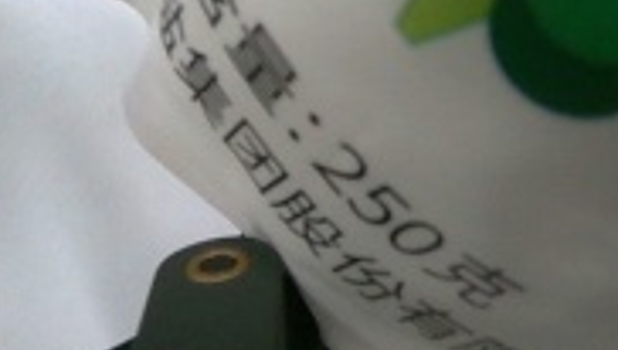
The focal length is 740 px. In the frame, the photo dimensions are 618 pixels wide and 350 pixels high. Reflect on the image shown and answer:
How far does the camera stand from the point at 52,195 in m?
0.191

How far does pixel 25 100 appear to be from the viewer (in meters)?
0.215

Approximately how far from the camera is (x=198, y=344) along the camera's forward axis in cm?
6.9

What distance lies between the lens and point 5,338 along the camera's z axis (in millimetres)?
171

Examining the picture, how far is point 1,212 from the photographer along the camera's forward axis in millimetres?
193

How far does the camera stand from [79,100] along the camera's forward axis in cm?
20.9

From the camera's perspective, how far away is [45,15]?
238 mm

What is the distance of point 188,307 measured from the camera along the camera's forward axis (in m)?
0.074

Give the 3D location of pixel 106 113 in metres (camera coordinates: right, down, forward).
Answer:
(-0.051, -0.016, 0.203)

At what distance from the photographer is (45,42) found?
22.9 cm
